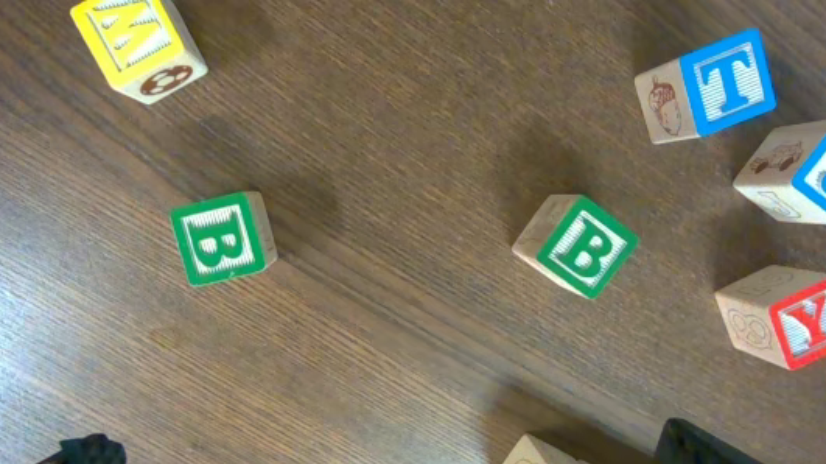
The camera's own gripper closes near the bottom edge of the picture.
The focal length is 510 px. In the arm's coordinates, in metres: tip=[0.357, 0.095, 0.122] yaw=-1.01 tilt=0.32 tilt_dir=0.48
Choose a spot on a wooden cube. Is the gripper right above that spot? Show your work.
Wooden cube: at (783, 305)
Spot straight below the gripper: (363, 316)
Gap right in the picture ≈ 0.166 m
Gap up in the picture ≈ 0.011 m
Picture right, in the arm's axes = (cos(yaw), sin(yaw)) = (cos(-1.01), sin(-1.01)) = (0.532, -0.847)
Picture up, in the arm's axes = (-sin(yaw), cos(yaw)) = (0.847, 0.532)
Move = gap right × picture right + gap up × picture up = 0.166 × (0.532, -0.847) + 0.011 × (0.847, 0.532) = (0.098, -0.135) m
New position = tip + move = (0.357, 0.095) + (0.098, -0.135) = (0.455, -0.040) m
Length of the move = √(0.098² + (-0.135)²) = 0.167 m
Lined up (within 0.02 m)? 0.167 ≥ 0.02, so no
